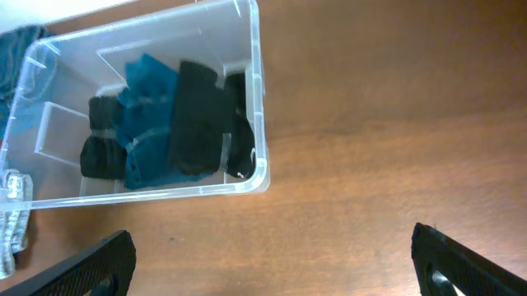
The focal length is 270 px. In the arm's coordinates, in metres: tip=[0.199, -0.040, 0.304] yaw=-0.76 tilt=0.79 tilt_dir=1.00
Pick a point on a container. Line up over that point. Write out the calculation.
Container: pixel (203, 32)
Going straight down, the gripper lands at: (301, 244)
Offset right in the picture ≈ -0.136 m
Offset up in the picture ≈ 0.316 m
Picture right, in the arm's axes = (cos(yaw), sin(yaw)) = (cos(-0.76), sin(-0.76)) = (0.725, -0.689)
Picture up, in the arm's axes = (-sin(yaw), cos(yaw)) = (0.689, 0.725)
Move = offset right × picture right + offset up × picture up = -0.136 × (0.725, -0.689) + 0.316 × (0.689, 0.725) = (0.119, 0.323) m
Target = tip + move = (0.199, -0.040) + (0.119, 0.323) = (0.318, 0.283) m
Distance to move = √(0.119² + 0.323²) = 0.344 m
Already lined up (within 0.02 m)? 0.344 ≥ 0.02, so no
